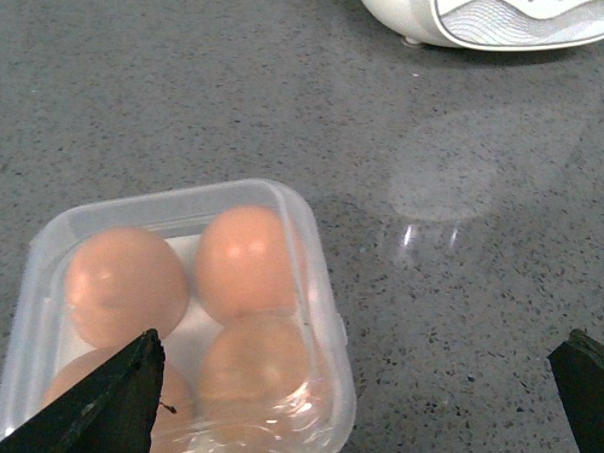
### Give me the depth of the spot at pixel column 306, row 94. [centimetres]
30.5 centimetres

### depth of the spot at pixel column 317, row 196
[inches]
9.8 inches

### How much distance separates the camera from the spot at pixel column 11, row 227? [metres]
0.236 metres

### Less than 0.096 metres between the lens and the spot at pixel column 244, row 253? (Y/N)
N

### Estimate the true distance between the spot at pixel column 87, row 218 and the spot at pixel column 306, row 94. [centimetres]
18.1 centimetres

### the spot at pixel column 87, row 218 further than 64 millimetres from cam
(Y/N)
Y

